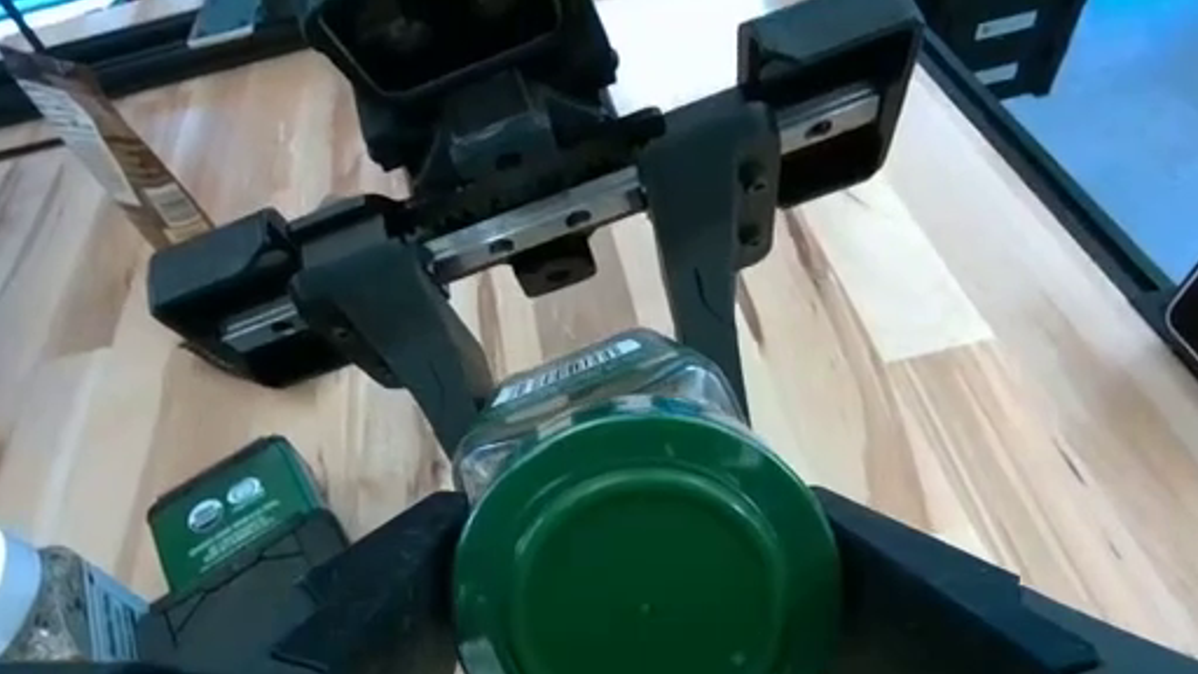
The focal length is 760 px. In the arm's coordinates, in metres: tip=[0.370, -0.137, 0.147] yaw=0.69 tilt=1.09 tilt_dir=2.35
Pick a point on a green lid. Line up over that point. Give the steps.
Green lid: at (642, 579)
Going straight down, the gripper lands at: (610, 527)
Gap right in the image ≈ 0.004 m
Gap up in the image ≈ -0.017 m
Image right, in the arm's axes = (cos(yaw), sin(yaw)) = (cos(0.69), sin(0.69)) = (0.771, 0.637)
Image up, in the arm's axes = (-sin(yaw), cos(yaw)) = (-0.637, 0.771)
Move = gap right × image right + gap up × image up = 0.004 × (0.771, 0.637) + (-0.017) × (-0.637, 0.771) = (0.014, -0.011) m
Target = tip + move = (0.370, -0.137) + (0.014, -0.011) = (0.384, -0.148) m
Length of the move = √(0.014² + (-0.011)²) = 0.018 m
Already lined up (within 0.02 m)? 0.018 < 0.02, so yes
